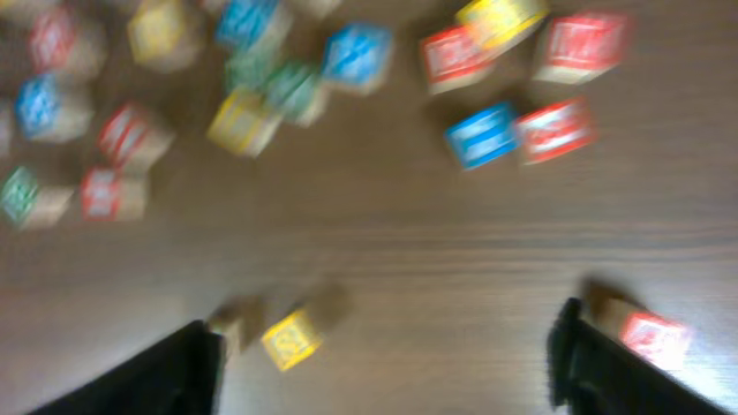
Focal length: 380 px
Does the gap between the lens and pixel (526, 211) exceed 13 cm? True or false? True.
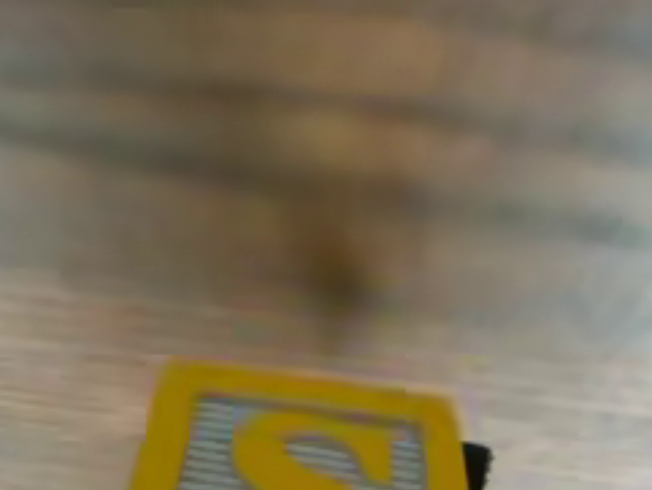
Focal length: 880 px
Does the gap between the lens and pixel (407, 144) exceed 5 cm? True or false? True.
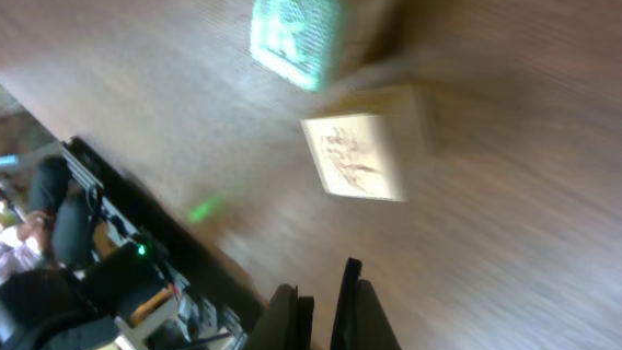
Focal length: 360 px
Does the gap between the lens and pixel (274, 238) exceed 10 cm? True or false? True.
